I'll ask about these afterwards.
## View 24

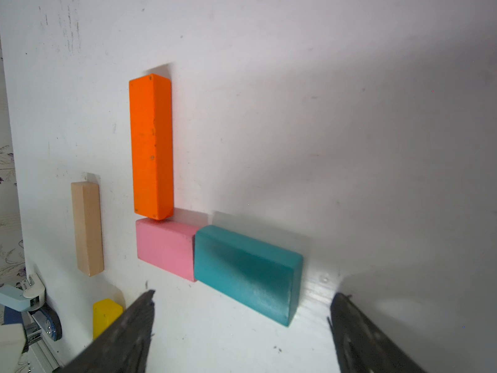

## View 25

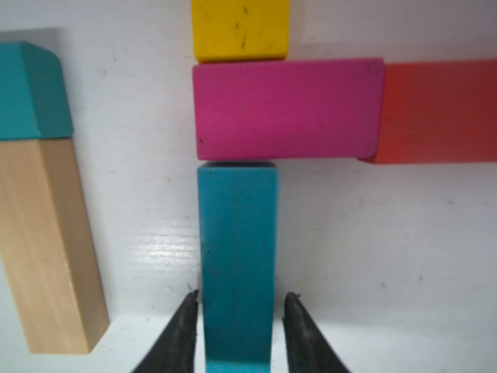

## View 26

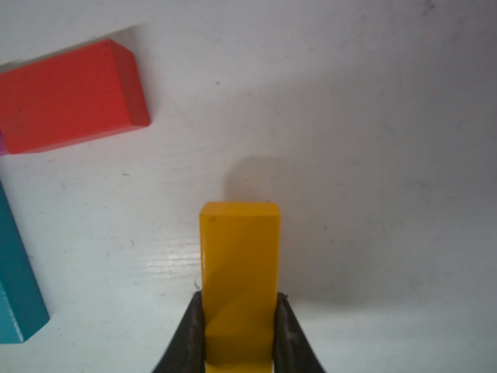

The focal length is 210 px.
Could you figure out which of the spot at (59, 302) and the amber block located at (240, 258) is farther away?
spot at (59, 302)

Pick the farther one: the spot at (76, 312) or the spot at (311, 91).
spot at (76, 312)

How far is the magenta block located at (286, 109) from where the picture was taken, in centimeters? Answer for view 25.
7.1

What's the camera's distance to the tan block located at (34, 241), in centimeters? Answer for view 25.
8.0

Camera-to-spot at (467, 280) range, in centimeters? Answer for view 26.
9.8

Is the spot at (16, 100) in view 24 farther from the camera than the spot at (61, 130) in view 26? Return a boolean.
True

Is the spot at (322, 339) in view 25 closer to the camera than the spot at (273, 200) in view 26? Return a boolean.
True

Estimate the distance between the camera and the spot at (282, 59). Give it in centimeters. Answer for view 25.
7.0

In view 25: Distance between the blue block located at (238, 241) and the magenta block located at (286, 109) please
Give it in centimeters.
4.8

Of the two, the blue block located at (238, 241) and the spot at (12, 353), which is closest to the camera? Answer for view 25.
blue block located at (238, 241)

